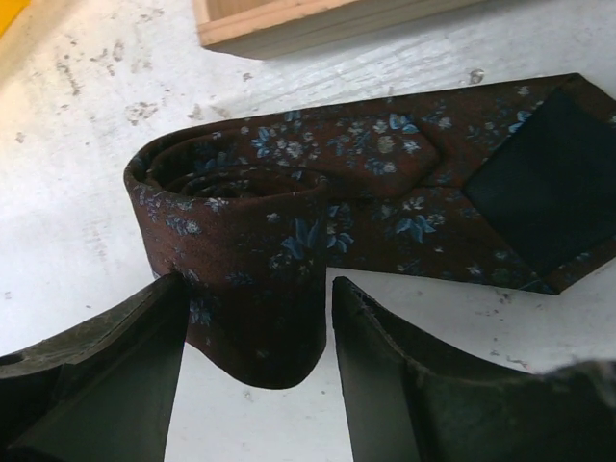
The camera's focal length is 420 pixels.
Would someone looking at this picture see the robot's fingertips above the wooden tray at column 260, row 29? No.
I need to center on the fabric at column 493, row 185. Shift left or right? Right.
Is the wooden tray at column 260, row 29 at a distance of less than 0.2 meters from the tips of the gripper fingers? Yes.
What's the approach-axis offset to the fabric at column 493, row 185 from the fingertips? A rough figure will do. Approx. 3 centimeters.
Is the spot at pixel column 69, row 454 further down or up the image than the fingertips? Down.
